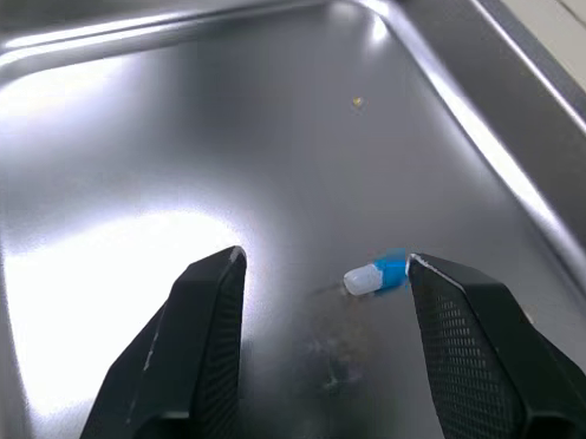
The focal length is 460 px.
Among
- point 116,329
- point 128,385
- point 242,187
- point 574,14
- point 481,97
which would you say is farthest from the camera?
point 574,14

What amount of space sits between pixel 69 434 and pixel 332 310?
70 millimetres

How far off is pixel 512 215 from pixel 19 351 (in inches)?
5.85

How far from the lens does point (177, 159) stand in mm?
145

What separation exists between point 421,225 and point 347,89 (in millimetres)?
60

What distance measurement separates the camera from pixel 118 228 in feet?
0.43

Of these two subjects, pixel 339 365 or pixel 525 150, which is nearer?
pixel 339 365

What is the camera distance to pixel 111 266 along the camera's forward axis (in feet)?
0.41

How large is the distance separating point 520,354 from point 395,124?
116mm

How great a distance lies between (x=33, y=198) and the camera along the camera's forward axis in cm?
13.2

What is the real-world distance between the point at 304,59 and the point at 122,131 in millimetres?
73

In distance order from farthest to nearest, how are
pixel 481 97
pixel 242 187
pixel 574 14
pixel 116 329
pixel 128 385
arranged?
pixel 574 14
pixel 481 97
pixel 242 187
pixel 116 329
pixel 128 385

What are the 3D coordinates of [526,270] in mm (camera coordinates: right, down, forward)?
(73, 16, 143)

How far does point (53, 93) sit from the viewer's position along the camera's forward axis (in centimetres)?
15.2

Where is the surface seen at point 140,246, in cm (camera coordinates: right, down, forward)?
(-4.3, 0.7, 12.9)

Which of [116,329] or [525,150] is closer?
[116,329]

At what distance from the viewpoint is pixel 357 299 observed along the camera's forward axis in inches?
5.10

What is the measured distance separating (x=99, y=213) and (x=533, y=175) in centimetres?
13.7

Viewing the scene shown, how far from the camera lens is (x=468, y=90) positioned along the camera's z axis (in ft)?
0.56

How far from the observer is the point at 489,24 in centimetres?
16.5

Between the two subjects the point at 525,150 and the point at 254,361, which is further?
the point at 525,150

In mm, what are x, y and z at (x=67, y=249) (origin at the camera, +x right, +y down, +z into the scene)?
(-61, 8, 125)

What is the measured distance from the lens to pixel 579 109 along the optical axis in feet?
0.48
